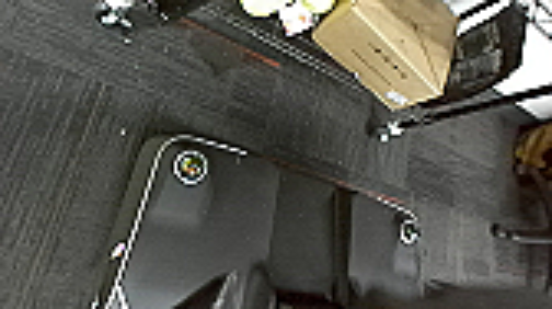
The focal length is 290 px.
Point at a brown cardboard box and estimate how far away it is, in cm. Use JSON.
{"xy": [389, 37], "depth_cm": 64.0}
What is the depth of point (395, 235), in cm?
69.1
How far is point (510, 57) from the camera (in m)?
0.690
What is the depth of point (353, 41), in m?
0.669
